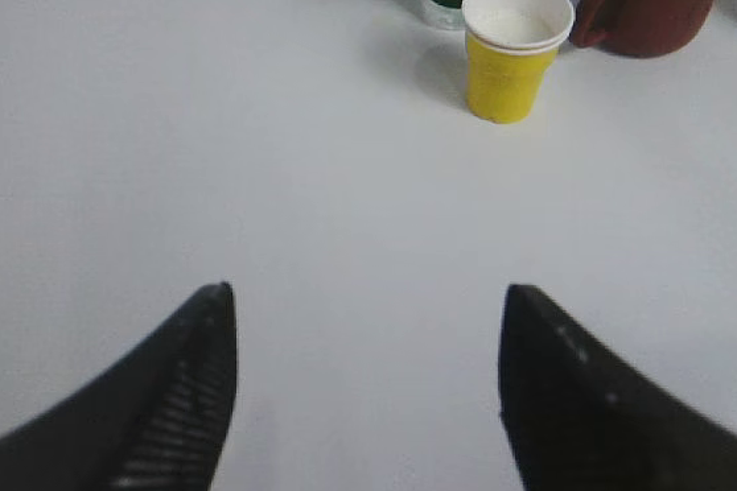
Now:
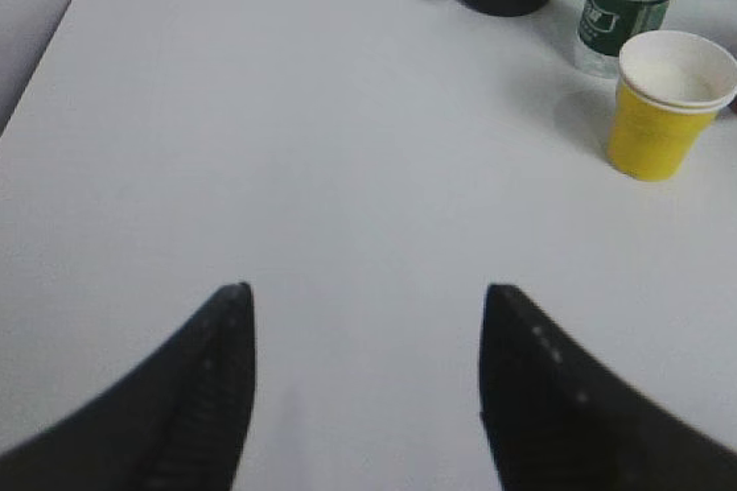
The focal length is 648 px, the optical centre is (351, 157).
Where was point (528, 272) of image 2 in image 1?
[413, 232]
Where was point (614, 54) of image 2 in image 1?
[458, 7]
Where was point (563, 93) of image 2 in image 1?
[419, 51]
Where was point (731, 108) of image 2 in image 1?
[570, 42]
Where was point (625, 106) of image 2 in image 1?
[475, 56]
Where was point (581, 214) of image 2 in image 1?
[453, 166]
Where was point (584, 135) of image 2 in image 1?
[445, 89]
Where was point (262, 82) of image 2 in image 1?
[111, 87]
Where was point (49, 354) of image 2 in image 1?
out of view
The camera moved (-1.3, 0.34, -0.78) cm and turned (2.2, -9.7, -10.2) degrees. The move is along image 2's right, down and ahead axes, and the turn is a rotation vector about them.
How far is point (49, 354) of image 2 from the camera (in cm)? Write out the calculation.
Match in image 1: out of view, so can't triangulate
Depth ≈ 37.6 cm
